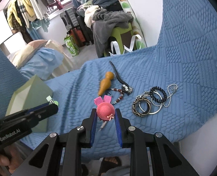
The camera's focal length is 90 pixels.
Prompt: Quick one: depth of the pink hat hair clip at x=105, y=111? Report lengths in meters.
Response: 0.111 meters

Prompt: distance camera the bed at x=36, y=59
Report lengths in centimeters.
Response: 47.1 centimeters

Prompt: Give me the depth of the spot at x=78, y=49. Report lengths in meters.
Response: 1.448 meters

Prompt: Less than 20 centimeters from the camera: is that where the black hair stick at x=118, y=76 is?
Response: no

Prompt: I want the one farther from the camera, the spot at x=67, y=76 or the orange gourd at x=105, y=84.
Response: the spot at x=67, y=76

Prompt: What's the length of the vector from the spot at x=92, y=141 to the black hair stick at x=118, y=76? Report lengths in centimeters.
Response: 22.2 centimeters

